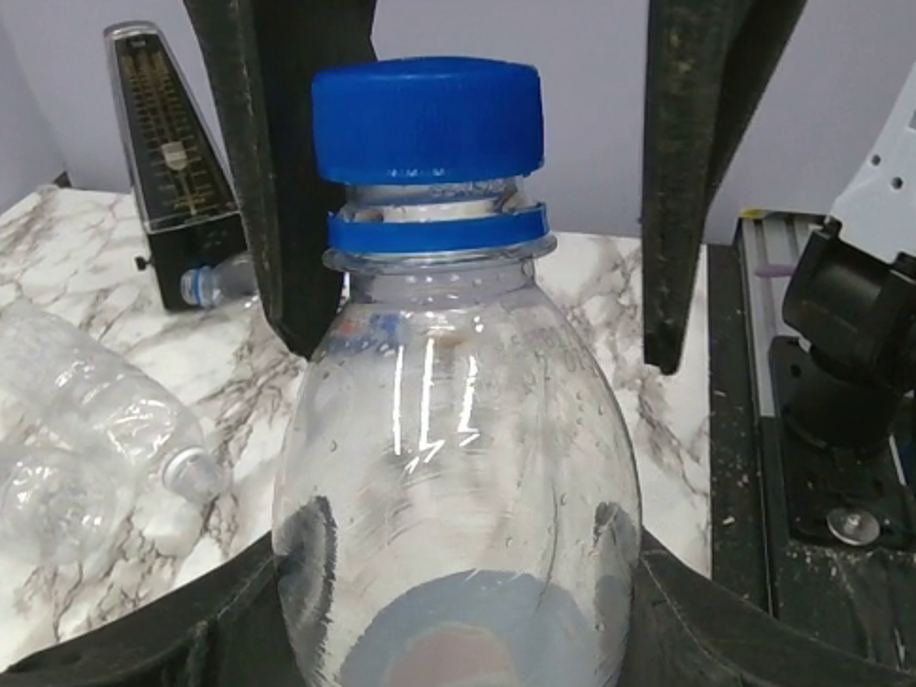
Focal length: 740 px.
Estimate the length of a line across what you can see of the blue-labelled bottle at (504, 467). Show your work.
Physical span ≈ 5.3 cm
Endpoints: (280, 467), (635, 467)
Apparent span = 635 - 280 = 355 px
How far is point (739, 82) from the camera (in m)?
0.116
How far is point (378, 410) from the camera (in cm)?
9.7
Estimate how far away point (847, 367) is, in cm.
43.0
